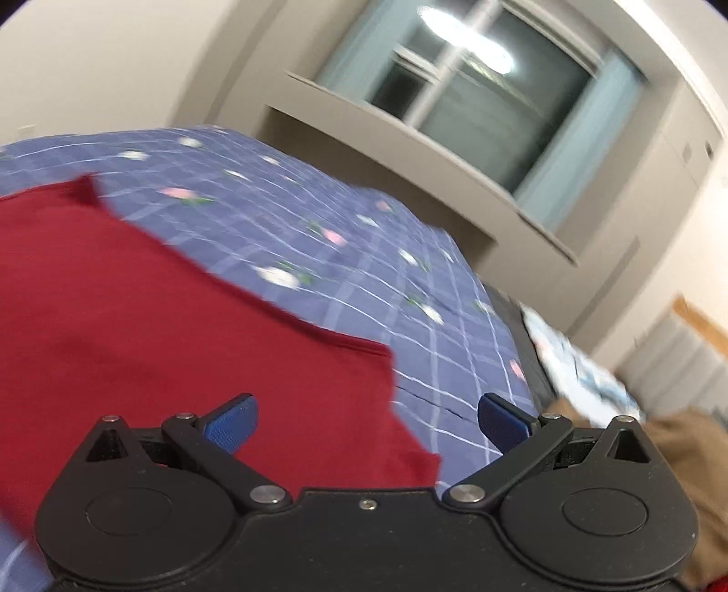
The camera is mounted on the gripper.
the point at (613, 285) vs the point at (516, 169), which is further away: Of the two, the point at (613, 285) and the point at (516, 169), the farther is the point at (516, 169).
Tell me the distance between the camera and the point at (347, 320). The point at (347, 320) has a depth from the camera of 0.37 m.
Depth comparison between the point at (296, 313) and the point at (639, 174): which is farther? Between the point at (639, 174) and the point at (296, 313), the one that lies farther from the camera is the point at (639, 174).
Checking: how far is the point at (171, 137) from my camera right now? From the viewpoint of this photo, the point at (171, 137) is 0.61 m away.
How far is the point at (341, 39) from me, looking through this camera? The point at (341, 39) has a depth from the camera of 1.58 m.
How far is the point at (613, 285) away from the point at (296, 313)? The point at (613, 285) and the point at (296, 313) sit about 2.05 m from each other.
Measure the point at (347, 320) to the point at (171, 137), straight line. A string stretched from the point at (347, 320) to the point at (171, 137) would measure 0.64 m.
